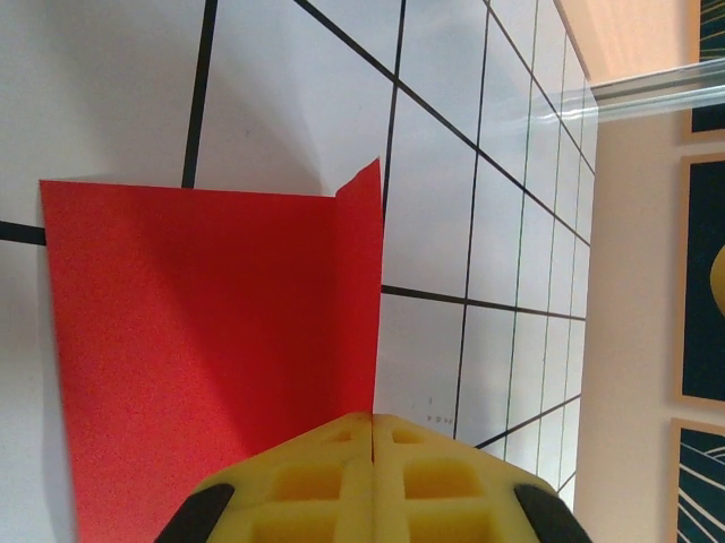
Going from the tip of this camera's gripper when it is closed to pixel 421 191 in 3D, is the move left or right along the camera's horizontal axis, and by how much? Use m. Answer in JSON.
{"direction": "right", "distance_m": 0.031}

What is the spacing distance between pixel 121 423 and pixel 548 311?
0.414 meters

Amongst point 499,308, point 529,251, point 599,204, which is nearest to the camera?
point 499,308

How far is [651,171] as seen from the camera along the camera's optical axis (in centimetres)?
62.0

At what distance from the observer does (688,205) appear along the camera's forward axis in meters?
0.593

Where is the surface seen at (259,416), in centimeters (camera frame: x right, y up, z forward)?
(-3.4, -4.8, 15.0)

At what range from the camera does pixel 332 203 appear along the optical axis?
171mm

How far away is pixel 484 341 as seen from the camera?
31.4 cm

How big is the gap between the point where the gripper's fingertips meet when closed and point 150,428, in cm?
6.7

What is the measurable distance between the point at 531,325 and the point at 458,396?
0.154 meters

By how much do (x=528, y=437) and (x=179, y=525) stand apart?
411 millimetres

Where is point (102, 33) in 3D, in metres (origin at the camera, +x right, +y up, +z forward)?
(-0.064, 0.060, 0.110)

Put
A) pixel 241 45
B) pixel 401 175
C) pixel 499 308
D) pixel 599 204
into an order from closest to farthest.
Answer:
pixel 241 45 → pixel 401 175 → pixel 499 308 → pixel 599 204

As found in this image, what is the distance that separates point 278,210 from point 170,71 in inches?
2.05

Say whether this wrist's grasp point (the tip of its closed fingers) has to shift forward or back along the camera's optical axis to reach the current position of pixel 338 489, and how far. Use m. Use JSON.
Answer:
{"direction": "back", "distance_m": 0.021}

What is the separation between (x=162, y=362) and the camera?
0.409ft

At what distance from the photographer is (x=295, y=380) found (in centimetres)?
16.0

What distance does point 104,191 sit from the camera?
0.366 ft

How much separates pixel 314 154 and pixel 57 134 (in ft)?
0.286

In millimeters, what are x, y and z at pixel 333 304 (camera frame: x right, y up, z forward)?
(-10, -12, 170)

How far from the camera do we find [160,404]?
0.125 meters

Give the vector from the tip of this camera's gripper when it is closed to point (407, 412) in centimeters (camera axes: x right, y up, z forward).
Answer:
(2.3, -3.8, 14.0)

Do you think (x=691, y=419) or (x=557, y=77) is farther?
(x=691, y=419)

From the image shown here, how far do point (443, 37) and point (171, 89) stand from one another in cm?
18.0

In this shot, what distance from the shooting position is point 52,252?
0.338 feet

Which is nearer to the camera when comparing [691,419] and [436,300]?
[436,300]

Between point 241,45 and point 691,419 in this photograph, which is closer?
point 241,45
